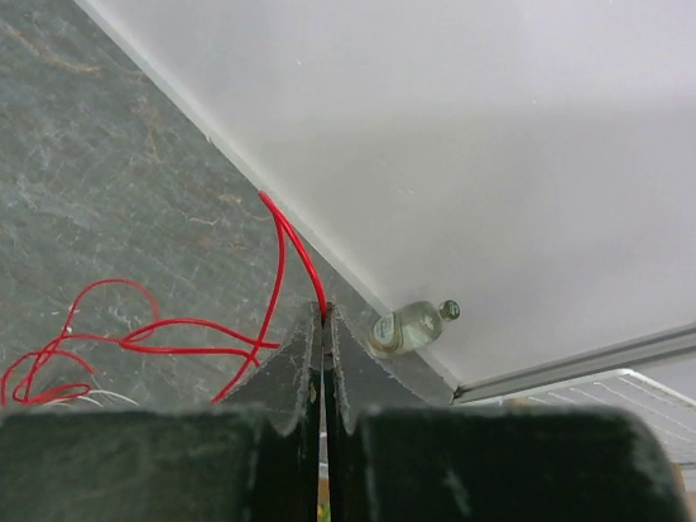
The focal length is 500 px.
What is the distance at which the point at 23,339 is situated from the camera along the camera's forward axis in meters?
0.514

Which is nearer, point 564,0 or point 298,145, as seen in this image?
point 564,0

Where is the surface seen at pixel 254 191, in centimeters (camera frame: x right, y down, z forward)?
(-14.9, -11.0, 77.9)

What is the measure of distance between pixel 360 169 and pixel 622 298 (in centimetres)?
39.1

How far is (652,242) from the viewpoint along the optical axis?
593mm

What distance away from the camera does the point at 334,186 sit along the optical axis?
758 mm

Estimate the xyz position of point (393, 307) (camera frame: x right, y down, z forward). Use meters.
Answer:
(0.077, 0.079, 0.848)

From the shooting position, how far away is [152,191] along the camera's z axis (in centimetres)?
67.3

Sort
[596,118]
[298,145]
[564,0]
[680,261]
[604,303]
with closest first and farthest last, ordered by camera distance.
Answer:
[564,0]
[596,118]
[680,261]
[604,303]
[298,145]

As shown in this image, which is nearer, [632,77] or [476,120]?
[632,77]

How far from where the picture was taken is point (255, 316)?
69.1cm

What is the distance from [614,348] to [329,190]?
18.37 inches

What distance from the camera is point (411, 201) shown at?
2.333 ft

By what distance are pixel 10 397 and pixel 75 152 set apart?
12.42 inches

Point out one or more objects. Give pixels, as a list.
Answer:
- wire (156, 327)

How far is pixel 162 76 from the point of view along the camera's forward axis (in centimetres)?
75.8

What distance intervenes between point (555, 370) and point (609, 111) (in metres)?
0.401

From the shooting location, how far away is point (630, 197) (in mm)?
573
